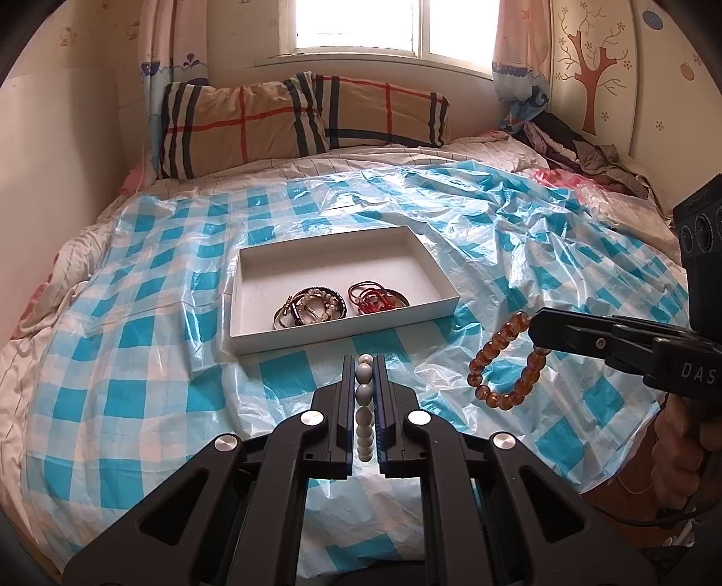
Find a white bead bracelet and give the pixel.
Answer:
[364, 406]

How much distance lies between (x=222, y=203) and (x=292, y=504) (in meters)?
0.795

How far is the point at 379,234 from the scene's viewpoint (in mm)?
468

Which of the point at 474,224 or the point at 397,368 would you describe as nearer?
the point at 397,368

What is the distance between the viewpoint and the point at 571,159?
919 millimetres

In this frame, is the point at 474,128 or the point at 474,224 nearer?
the point at 474,224

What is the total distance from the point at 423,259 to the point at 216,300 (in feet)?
1.077

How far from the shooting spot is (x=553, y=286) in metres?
0.392

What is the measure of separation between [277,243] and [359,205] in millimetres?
272

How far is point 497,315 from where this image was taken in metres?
0.338

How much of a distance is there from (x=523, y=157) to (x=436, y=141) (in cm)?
39.8

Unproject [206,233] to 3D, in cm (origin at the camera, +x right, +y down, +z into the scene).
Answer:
(-34.6, -13.6, 55.4)

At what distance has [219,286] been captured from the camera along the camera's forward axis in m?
0.398

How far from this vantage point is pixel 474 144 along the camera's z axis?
106.0 cm

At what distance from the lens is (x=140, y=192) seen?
0.689 metres

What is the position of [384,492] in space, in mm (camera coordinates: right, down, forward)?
(19, 148, 167)

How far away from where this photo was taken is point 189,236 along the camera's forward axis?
526 mm

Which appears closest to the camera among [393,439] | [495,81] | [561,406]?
[393,439]
